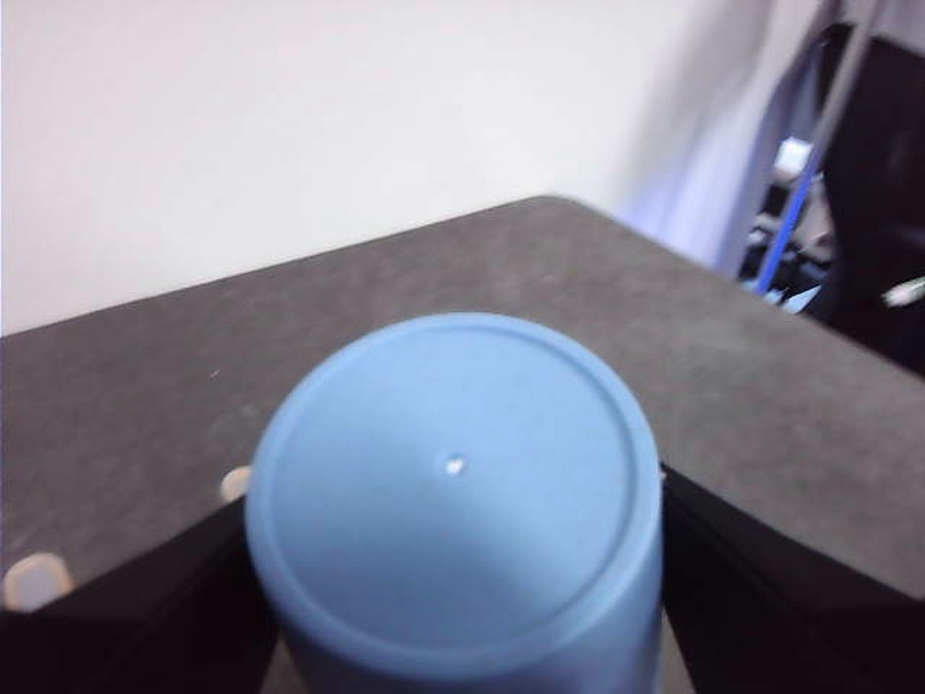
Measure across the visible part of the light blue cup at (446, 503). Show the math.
Actual size: about 5.6 cm
Edge pixels: (246, 503), (659, 503)
Size in the image = 659 - 246 = 413 px
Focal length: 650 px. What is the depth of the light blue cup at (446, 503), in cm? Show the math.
Distance from the camera = focal length * actual size / size in the image = 650 * 5.6 / 413 = 8.8 cm
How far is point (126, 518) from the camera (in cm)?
42.7
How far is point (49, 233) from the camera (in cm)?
54.4
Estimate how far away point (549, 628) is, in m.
0.08
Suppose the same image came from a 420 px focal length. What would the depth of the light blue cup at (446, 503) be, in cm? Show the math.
Distance from the camera = focal length * actual size / size in the image = 420 * 5.6 / 413 = 5.7 cm
